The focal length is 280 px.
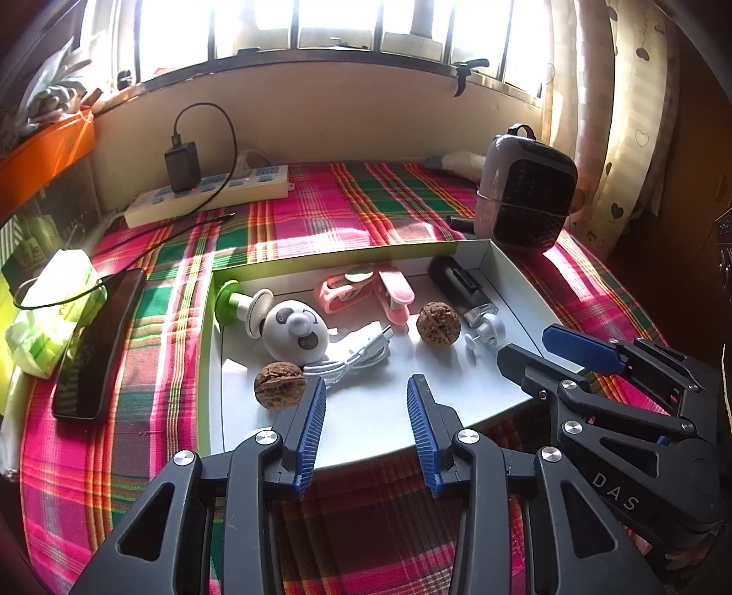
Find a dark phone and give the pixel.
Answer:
(99, 342)

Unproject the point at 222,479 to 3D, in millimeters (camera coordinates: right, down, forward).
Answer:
(-41, 48, 63)

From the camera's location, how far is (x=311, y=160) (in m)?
0.445

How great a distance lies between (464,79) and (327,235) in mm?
429

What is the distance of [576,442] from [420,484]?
9.4 cm

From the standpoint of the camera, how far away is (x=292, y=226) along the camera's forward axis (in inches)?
11.36

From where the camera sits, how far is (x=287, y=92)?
13.47 inches

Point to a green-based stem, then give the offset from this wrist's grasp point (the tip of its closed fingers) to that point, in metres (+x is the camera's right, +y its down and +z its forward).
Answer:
[230, 300], offset (-0.091, -0.042, 0.045)

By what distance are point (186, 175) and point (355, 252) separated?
289 mm

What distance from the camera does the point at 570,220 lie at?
38.9cm

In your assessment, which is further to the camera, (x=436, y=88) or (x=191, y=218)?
(x=436, y=88)

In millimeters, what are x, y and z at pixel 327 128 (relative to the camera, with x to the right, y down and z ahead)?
(-65, -313, 410)

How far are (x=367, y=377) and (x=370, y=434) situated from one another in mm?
38

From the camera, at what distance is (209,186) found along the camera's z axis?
318 mm

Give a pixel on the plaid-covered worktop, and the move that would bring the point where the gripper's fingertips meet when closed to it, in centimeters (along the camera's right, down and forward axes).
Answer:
(366, 201), offset (0.1, -17.7, 21.8)

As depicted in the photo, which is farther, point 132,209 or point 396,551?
point 132,209

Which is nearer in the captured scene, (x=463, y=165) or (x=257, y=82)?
(x=257, y=82)

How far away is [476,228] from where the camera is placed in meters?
0.288

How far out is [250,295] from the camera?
207 mm

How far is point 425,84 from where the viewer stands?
378 mm
